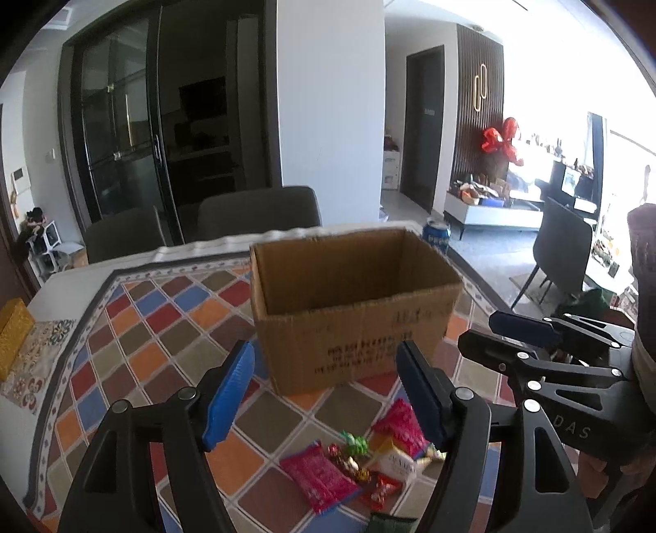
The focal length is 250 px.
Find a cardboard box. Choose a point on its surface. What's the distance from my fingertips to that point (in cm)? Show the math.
Where the fingertips would meet: pixel (324, 344), depth ≈ 13.1 cm
Cardboard box: pixel (308, 330), depth ≈ 23.1 cm
Ahead = object depth − fingertip depth = 23.1 − 13.1 = 10.0 cm
Right of the fingertips ≈ -1.5 cm
Down from the fingertips ≈ 1.3 cm
Total distance = √(ahead² + right² + down²) = √(10.0² + (-1.5)² + 1.3²) = 10.2 cm
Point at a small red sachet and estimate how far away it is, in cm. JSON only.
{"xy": [324, 485], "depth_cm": 19.8}
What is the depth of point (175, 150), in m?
2.71
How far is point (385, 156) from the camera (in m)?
3.19
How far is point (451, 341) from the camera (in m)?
0.37
